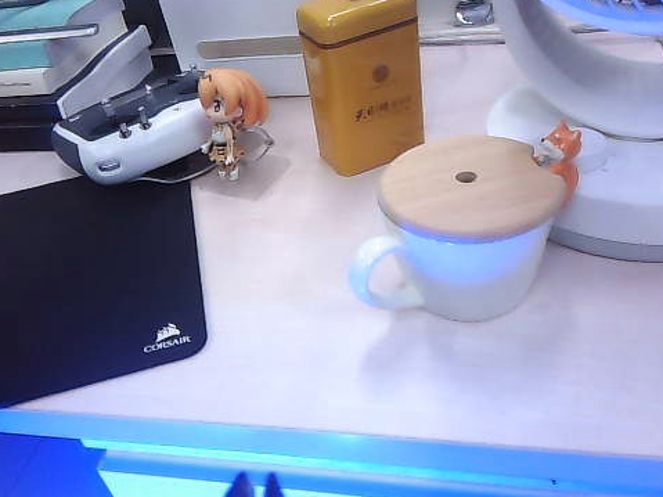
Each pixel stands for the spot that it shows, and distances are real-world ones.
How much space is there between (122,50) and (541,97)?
1.602 feet

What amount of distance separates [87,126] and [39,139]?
0.409 feet

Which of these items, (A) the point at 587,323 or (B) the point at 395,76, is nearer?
(A) the point at 587,323

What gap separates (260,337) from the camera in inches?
15.74

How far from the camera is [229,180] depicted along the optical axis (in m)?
0.555

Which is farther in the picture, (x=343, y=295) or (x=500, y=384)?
(x=343, y=295)

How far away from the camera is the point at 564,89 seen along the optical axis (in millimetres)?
437

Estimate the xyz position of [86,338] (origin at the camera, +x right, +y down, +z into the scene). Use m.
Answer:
(-0.162, 0.059, 0.415)

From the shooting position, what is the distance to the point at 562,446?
31.5cm

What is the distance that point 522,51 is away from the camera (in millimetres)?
448

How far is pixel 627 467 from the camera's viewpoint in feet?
1.020

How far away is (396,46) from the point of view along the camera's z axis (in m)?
0.487

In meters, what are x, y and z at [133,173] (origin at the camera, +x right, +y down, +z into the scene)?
(-0.168, -0.063, 0.528)

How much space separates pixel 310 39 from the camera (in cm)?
48.1

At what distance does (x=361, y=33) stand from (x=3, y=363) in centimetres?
33.9

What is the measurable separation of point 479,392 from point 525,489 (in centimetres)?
5.2
